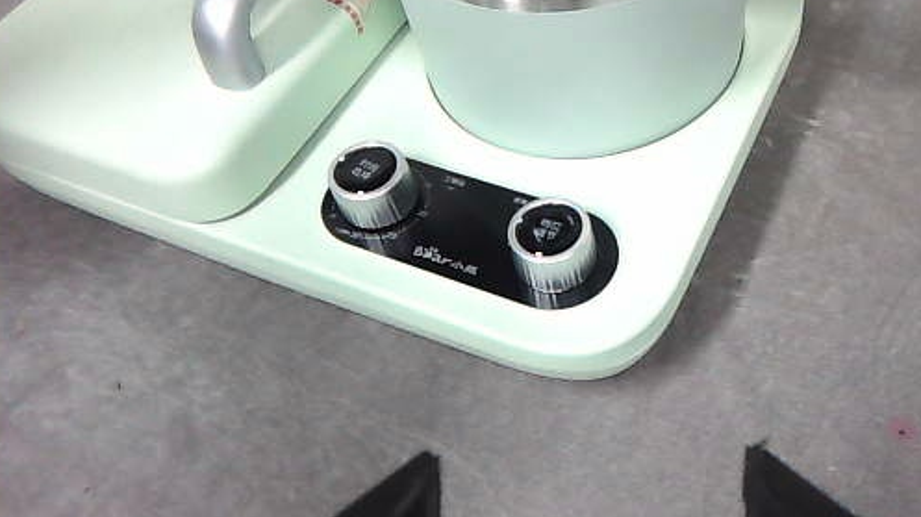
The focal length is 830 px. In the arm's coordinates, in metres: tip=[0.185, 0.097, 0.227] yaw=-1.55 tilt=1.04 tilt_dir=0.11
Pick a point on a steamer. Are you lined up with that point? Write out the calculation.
Steamer: pixel (592, 47)
Spot straight below the gripper: below the picture
Offset right in the picture ≈ -0.012 m
Offset up in the picture ≈ 0.209 m
Picture right, in the arm's axes = (cos(yaw), sin(yaw)) = (cos(-1.55), sin(-1.55)) = (0.021, -1.000)
Picture up, in the arm's axes = (-sin(yaw), cos(yaw)) = (1.000, 0.021)
Move = offset right * picture right + offset up * picture up = -0.012 * (0.021, -1.000) + 0.209 * (1.000, 0.021) = (0.209, 0.016) m
Goal = tip + move = (0.185, 0.097) + (0.209, 0.016) = (0.394, 0.113) m
Length of the move = sqrt(0.209^2 + 0.016^2) = 0.210 m
Lined up (within 0.02 m)? 0.210 >= 0.02, so no
